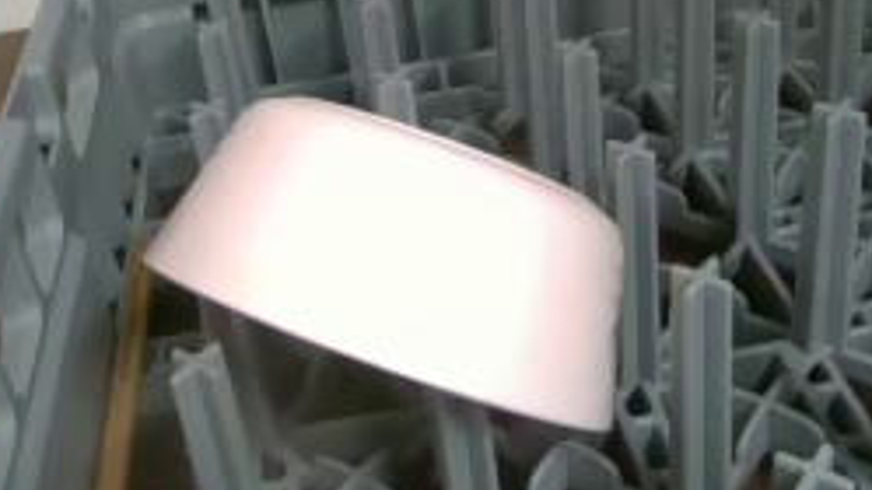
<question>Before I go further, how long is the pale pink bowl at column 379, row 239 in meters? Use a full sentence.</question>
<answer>The maximum extent of the pale pink bowl at column 379, row 239 is roughly 0.100 m.</answer>
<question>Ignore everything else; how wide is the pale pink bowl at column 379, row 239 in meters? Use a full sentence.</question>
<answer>To fit around the pale pink bowl at column 379, row 239, the fingers should spread 0.050 m.</answer>
